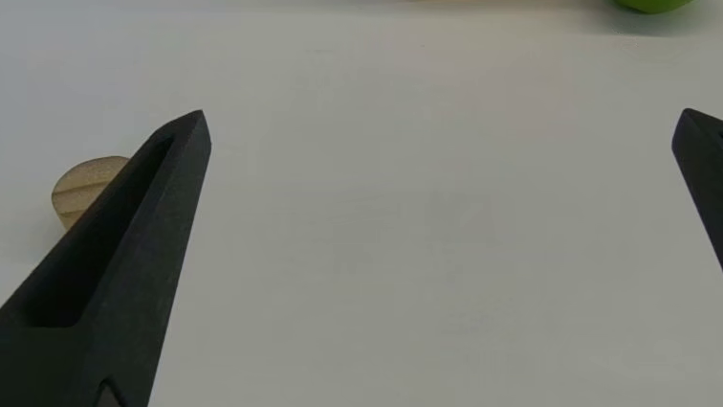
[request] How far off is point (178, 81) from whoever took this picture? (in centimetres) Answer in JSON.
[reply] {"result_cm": 30.3}
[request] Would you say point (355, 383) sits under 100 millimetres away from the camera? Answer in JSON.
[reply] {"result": false}
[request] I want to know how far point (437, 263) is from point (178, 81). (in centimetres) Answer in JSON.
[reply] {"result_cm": 16.4}
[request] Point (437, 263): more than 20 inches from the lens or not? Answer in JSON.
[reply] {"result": false}
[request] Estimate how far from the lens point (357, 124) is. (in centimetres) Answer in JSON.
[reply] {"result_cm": 27.6}
